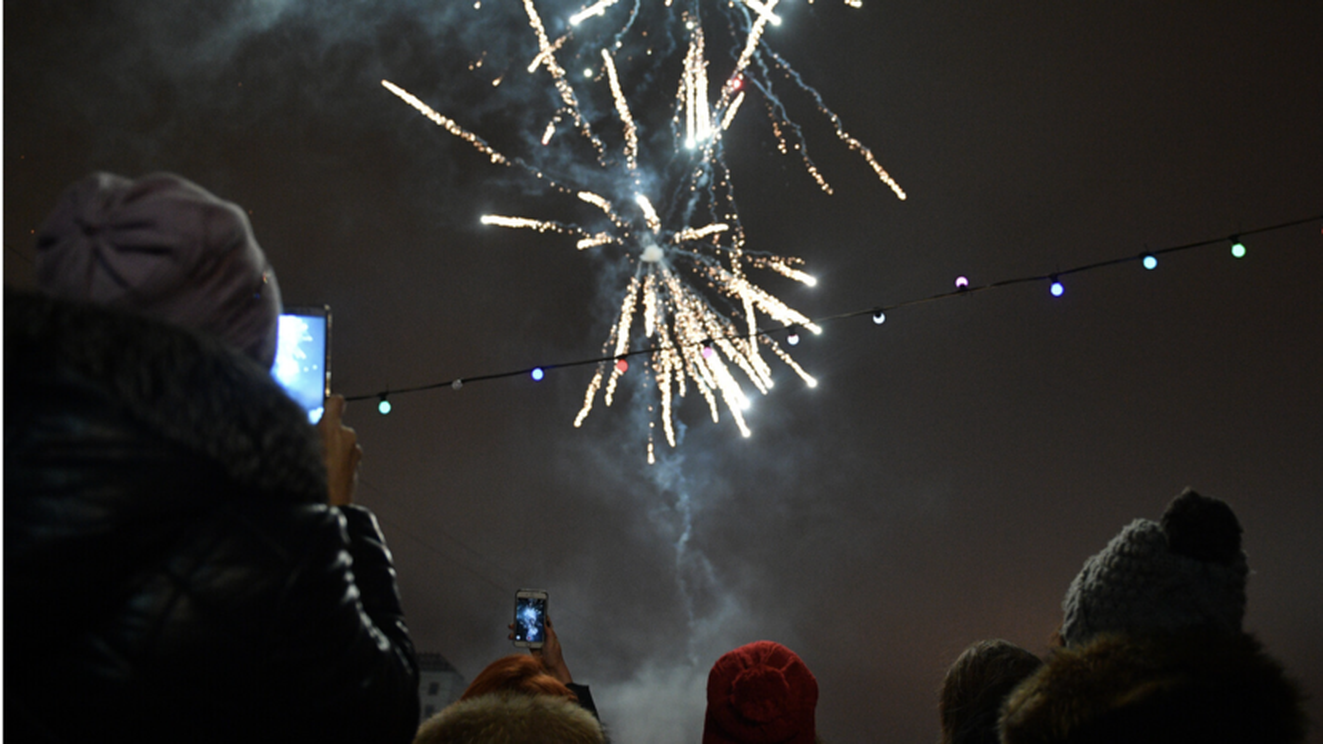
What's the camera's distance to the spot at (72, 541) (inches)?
24.4
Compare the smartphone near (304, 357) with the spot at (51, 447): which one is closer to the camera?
spot at (51, 447)
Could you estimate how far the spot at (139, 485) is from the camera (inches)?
25.1
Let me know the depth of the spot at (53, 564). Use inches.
24.4
